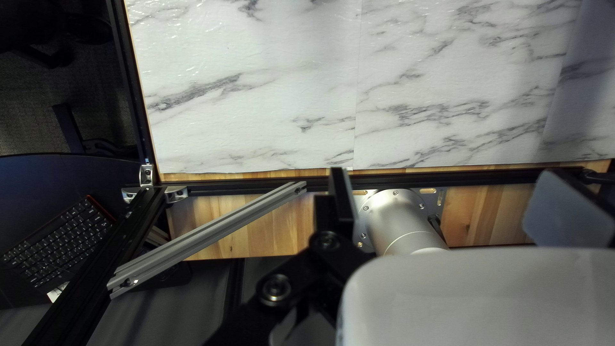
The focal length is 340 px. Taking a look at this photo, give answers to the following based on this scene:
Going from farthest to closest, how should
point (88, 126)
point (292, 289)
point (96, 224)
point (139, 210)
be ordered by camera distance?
point (88, 126), point (96, 224), point (139, 210), point (292, 289)

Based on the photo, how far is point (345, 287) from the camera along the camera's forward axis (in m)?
0.08

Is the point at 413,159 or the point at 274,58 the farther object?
the point at 413,159

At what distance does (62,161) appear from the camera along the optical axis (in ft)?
2.31

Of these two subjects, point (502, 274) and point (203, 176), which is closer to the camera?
point (502, 274)

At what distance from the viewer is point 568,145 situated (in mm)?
563

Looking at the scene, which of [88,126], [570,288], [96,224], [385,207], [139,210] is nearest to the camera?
[570,288]

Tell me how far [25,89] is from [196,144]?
119.2cm

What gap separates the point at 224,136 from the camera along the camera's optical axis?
51.1 cm

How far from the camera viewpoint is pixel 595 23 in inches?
19.03

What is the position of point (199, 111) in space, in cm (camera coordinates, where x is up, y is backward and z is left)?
(9.1, -49.2, 14.6)

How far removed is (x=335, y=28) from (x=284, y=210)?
295mm

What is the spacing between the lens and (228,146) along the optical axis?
51.8cm

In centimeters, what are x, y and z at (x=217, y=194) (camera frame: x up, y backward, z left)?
(-3.3, -54.4, 13.3)

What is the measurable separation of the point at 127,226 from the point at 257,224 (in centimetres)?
21.5

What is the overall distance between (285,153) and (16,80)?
1302 mm

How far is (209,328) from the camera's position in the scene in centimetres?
89.2

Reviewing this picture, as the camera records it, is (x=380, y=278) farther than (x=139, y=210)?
No

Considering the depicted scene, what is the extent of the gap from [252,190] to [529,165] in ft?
1.53

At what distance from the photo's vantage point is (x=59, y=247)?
77.3cm

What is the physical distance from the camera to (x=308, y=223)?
0.59 metres

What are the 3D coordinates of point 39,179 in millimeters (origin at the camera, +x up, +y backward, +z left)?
(-13, -717, 553)
